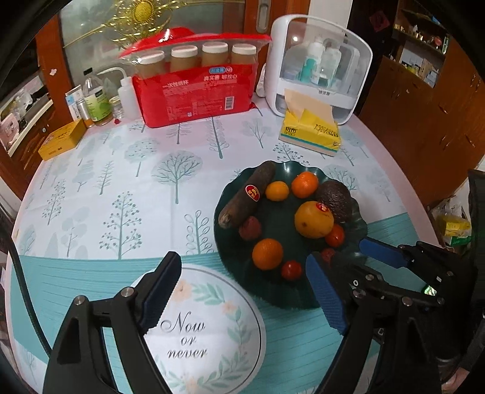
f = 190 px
**Question:** From the camera's view, a person staring at the blackened banana hears 'look at the avocado'. Which way do they turn, right or left?
**Answer:** right

**Question:** If a crop mistakenly cut the avocado out of the photo, which half was kept, left or right?
**Answer:** left

**Question:** In a re-render with exponential distance fog, which would show weaker contrast, the yellow stickered fruit at [313, 219] or the yellow tissue pack?
**Answer:** the yellow tissue pack

**Question:** If an ultrasonic sensor beside the lens pinged both, which echo would return first: the yellow tissue pack or the yellow stickered fruit at [313, 219]?
**Answer:** the yellow stickered fruit

**Question:** Treating the picture as a map oriented with south at the top, which is further south: the yellow tissue pack or the avocado?
**Answer:** the yellow tissue pack

